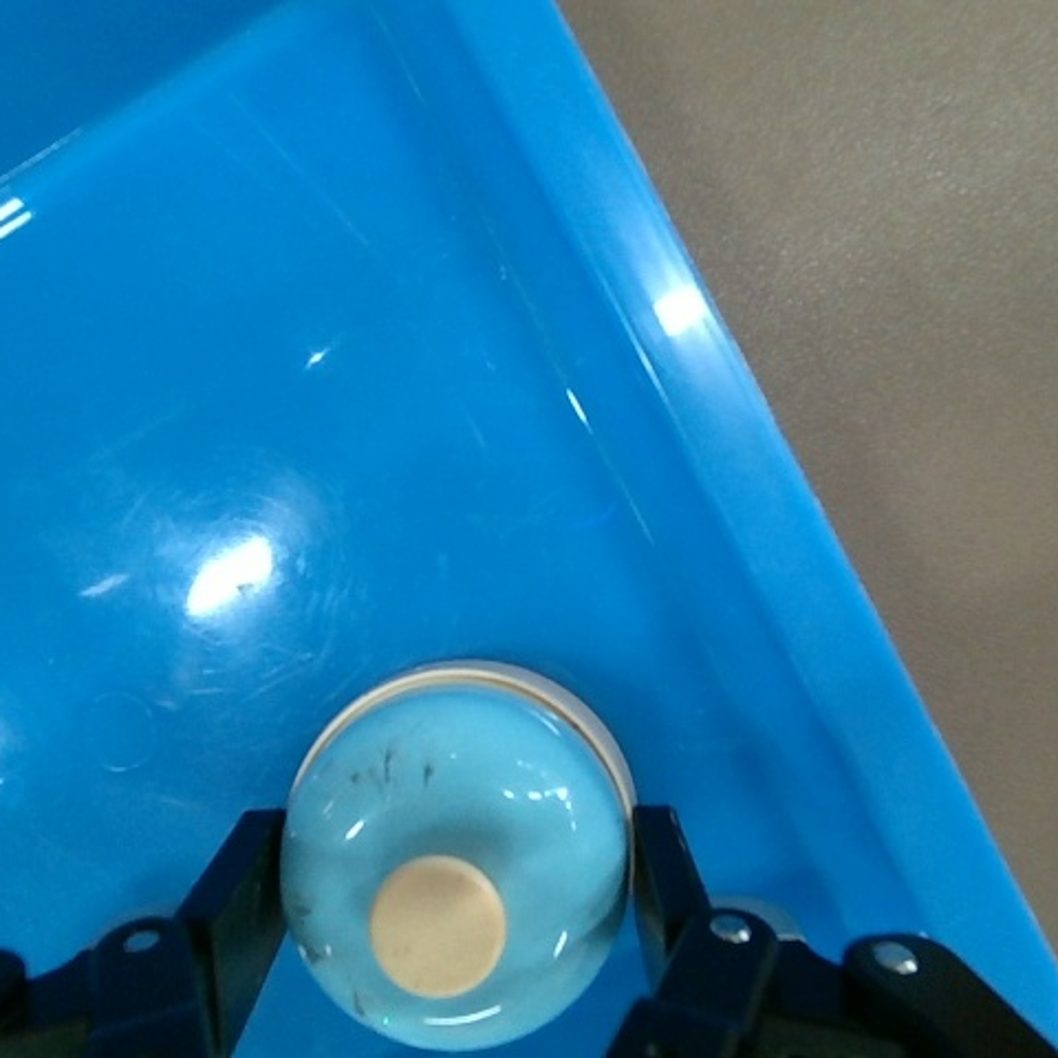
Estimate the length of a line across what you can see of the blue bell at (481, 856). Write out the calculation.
Physical span ≈ 5.3 cm
Opposite edges: (281, 856), (631, 856)
Span in pixels = 631 - 281 = 350 px
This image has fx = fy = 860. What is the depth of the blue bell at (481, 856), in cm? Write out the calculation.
Distance from the camera = focal length · physical span / span in pixels = 860 · 5.3 / 350 = 13.0 cm
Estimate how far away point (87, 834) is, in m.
0.17
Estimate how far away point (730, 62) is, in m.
0.15
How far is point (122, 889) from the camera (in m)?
0.17
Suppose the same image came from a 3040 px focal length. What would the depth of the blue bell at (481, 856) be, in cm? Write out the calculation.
Distance from the camera = focal length · physical span / span in pixels = 3040 · 5.3 / 350 = 46.0 cm
